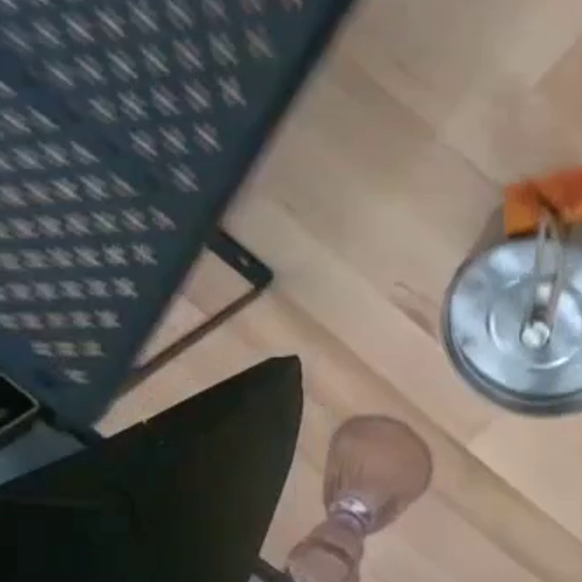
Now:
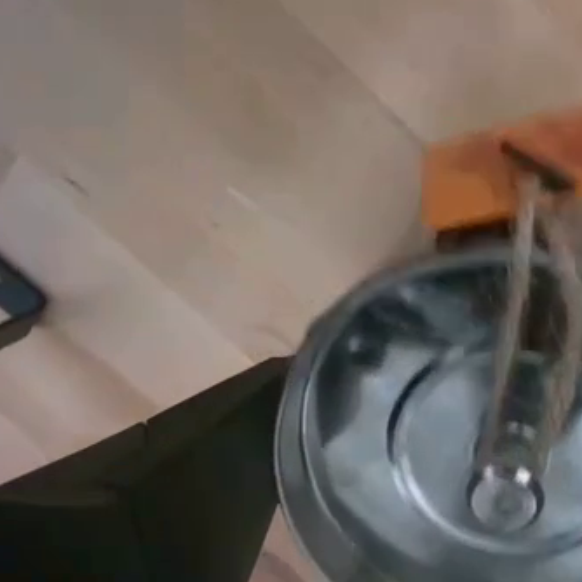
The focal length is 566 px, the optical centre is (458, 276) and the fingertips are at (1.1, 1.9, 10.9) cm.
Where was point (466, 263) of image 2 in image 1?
[520, 246]
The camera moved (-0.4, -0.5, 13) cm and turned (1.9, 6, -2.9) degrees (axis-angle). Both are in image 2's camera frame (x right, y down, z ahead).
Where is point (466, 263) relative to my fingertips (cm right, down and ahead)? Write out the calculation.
Same point in image 1: (520, 246)
Lens distortion: small
Corrected for the turn = (520, 246) rotated by (-1.9, -6, 2.9) degrees = (461, 267)
Parallax in x = 461 − 466 = -5 px, too small to triangulate
Depth ≈ 9.1 cm
Right of the camera = (x − centre x) × depth ÷ focal length = (466 − 458) × 9.1 ÷ 566 = 0.1 cm
Down from the camera = (y − centre y) × depth ÷ focal length = (263 − 276) × 9.1 ÷ 566 = -0.2 cm
From the fingertips = (right, down, depth) − fingertips = (0.1, -0.2, 9.1) − (1.1, 1.9, 10.9) = (-1.0, -2.1, -1.8) cm
Between the fingers? no
